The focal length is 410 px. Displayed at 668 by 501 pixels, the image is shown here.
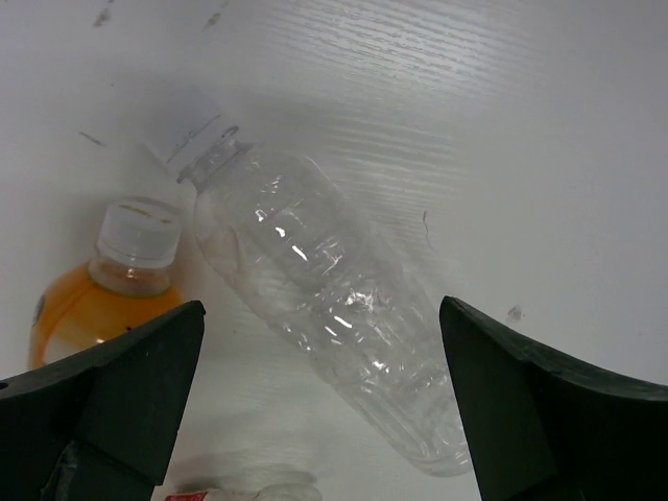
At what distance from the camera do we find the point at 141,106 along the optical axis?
18.8cm

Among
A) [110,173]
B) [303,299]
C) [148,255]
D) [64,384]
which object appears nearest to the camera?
[64,384]

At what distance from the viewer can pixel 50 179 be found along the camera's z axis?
0.642 ft

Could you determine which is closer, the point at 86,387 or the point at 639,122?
the point at 86,387

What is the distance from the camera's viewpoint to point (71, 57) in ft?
0.587

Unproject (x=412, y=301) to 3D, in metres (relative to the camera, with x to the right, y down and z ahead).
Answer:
(0.044, 0.027, 0.237)

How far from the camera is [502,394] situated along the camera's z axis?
9.4cm

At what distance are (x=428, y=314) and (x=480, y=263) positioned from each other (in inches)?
1.64

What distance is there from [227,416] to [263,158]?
0.526 ft

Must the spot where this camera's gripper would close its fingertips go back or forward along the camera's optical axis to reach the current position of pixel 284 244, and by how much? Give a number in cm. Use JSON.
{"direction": "forward", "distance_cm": 6.9}

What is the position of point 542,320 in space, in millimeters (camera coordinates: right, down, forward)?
(126, 41, 250)

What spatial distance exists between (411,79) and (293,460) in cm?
24.1

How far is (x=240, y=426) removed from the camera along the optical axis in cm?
25.8

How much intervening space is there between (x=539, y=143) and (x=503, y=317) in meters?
0.102

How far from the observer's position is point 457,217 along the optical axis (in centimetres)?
22.1

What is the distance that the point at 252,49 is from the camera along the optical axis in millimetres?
184

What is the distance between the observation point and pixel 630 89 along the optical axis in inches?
8.09

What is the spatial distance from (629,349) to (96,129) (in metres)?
0.333

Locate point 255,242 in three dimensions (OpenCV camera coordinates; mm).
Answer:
(-42, -6, 216)

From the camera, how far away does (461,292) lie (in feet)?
0.780

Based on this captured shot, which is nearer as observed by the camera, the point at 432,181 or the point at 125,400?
the point at 125,400

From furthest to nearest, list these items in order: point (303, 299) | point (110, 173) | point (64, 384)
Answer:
point (303, 299), point (110, 173), point (64, 384)

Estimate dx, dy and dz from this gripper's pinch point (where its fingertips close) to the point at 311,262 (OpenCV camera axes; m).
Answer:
(-0.008, -0.014, 0.074)

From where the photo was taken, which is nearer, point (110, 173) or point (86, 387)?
point (86, 387)

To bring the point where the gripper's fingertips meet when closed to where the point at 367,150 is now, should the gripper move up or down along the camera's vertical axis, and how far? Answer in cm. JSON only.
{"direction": "up", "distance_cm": 7.0}

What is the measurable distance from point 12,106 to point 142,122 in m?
0.056

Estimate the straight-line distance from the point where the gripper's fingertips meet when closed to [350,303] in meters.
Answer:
0.086
